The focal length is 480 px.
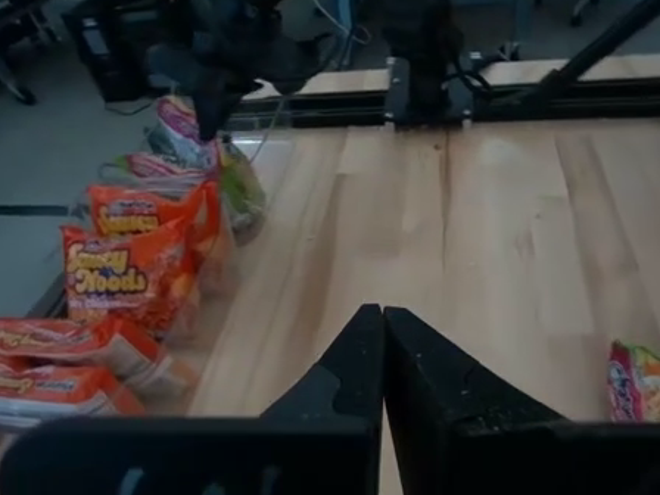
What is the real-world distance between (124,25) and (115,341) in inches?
116.59

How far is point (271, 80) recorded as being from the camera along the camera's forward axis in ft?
1.455

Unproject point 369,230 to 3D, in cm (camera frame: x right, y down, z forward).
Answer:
(4.5, -1.9, 54.7)

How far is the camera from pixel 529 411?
60 millimetres

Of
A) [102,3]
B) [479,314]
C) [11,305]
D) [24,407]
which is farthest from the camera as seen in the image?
[102,3]

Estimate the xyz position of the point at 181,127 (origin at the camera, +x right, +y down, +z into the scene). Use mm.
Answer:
(-152, -124, 497)

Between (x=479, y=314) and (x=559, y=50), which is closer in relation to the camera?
(x=479, y=314)

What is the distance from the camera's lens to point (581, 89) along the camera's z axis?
659 mm

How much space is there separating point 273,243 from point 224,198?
0.090 metres

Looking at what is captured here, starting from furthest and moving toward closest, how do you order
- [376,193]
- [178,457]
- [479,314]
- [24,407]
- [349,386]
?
[376,193] → [479,314] → [24,407] → [349,386] → [178,457]

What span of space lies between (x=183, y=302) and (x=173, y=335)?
1.27 inches

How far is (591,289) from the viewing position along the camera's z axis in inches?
17.29

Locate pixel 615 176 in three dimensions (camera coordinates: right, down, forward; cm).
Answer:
(33.6, -8.4, 54.8)

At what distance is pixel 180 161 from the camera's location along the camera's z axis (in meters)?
0.519

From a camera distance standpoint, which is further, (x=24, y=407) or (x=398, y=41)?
(x=398, y=41)

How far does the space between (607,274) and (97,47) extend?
3168mm

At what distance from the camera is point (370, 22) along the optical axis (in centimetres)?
317.5

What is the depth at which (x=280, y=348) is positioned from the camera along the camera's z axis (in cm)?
45.0

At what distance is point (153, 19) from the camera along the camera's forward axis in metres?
2.710

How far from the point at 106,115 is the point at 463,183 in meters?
2.825

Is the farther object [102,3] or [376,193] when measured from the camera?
[102,3]

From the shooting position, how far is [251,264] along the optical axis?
53.9 cm

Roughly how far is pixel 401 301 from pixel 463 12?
10.387ft
